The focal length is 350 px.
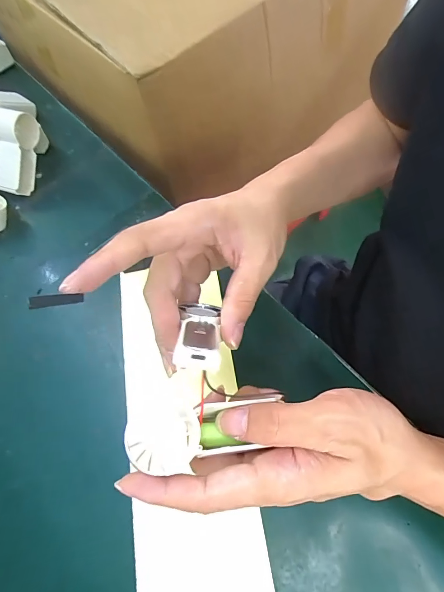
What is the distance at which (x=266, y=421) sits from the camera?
0.619 ft

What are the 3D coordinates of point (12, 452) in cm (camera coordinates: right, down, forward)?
(-19.0, 14.3, 33.2)

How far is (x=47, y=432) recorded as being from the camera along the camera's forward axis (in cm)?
34.2

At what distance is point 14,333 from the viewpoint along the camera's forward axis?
0.38 metres

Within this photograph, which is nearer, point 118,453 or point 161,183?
point 118,453

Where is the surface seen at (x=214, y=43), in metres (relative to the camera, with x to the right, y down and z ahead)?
(-0.007, -0.275, 0.381)

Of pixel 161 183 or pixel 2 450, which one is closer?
pixel 2 450

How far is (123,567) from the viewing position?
0.986 ft

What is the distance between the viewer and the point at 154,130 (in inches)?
17.48

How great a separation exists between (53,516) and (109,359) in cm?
14.0

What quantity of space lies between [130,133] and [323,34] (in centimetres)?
30.2

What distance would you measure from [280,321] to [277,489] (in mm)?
208

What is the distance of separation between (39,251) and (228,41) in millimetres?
325

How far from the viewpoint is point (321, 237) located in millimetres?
577

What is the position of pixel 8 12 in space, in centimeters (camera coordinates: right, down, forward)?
(-31.5, -42.0, 53.8)

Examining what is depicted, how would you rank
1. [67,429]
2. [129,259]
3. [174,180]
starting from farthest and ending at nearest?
[174,180]
[67,429]
[129,259]

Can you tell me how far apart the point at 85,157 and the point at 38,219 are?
106 mm

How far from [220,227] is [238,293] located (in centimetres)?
4.4

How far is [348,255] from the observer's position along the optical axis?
587 millimetres

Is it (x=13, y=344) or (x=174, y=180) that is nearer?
(x=13, y=344)

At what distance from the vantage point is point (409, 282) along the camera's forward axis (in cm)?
33.8

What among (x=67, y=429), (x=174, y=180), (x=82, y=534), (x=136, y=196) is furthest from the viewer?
(x=174, y=180)

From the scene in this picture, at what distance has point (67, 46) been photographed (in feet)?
1.51
